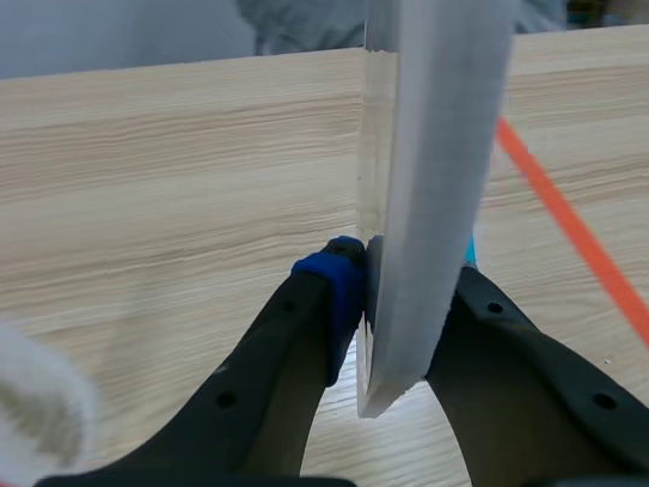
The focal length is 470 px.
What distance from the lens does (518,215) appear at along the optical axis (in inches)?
13.32

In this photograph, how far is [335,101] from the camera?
412 millimetres

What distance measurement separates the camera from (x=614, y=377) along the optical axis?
264 mm

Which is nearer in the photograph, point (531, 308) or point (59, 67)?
point (531, 308)

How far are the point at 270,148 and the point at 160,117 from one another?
9.8cm

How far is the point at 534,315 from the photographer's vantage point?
0.289 meters

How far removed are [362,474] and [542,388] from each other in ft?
0.599

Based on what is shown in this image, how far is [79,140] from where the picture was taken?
369 mm

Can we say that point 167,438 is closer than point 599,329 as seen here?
Yes

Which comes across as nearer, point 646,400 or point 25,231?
point 646,400

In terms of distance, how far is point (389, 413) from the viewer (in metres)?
0.250

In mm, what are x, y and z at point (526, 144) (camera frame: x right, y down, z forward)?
(171, -84, 389)

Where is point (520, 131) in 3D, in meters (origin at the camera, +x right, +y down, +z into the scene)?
(0.171, -0.098, 0.400)

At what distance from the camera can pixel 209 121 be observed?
388mm

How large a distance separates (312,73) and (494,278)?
25.5 cm

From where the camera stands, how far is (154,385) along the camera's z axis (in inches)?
10.07

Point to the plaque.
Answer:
(434, 145)

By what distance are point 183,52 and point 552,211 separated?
0.689 metres
